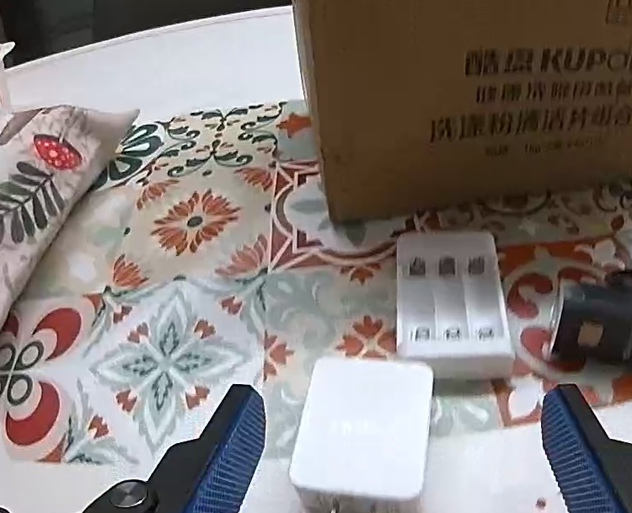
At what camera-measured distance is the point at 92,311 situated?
0.254 metres

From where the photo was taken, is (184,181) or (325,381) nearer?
(325,381)

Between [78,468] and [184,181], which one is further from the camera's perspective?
[184,181]

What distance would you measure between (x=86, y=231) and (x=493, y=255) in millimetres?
241

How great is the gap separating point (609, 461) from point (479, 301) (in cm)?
14.1

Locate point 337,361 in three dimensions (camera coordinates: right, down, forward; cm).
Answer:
(0.7, 3.8, 18.6)

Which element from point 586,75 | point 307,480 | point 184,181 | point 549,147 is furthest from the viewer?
point 184,181

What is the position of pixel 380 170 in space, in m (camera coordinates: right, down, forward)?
(0.031, -0.042, 0.249)

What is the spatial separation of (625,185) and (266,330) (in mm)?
225

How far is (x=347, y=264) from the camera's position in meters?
0.255

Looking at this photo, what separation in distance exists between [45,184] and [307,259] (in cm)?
16.9

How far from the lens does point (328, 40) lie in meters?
0.199

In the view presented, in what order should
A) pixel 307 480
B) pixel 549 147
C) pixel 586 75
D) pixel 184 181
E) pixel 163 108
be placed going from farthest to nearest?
pixel 163 108 → pixel 184 181 → pixel 549 147 → pixel 586 75 → pixel 307 480

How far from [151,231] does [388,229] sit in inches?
5.44

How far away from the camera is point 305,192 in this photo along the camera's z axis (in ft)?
0.985

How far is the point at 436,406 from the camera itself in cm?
19.1

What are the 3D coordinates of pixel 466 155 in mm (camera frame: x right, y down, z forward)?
(74, -51, 248)

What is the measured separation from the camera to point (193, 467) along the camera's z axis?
8.9 cm

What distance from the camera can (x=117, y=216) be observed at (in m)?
0.312

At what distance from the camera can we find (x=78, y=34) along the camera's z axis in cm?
149.9

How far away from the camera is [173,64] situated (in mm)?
501

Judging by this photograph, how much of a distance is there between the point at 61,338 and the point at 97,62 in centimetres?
43.9

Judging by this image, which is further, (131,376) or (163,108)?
(163,108)
